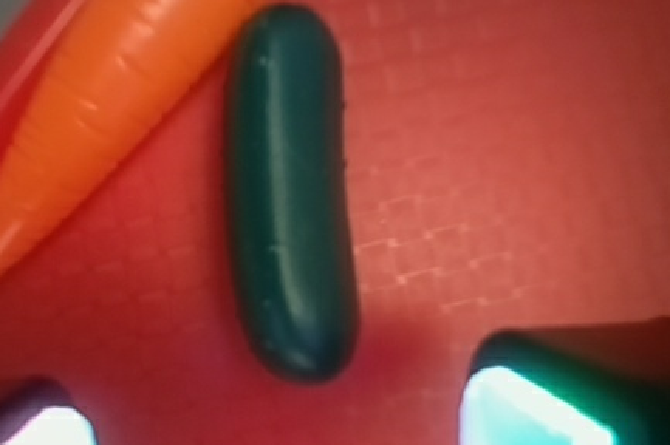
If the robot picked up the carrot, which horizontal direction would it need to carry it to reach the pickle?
right

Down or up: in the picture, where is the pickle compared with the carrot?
down

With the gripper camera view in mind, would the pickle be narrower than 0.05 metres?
yes

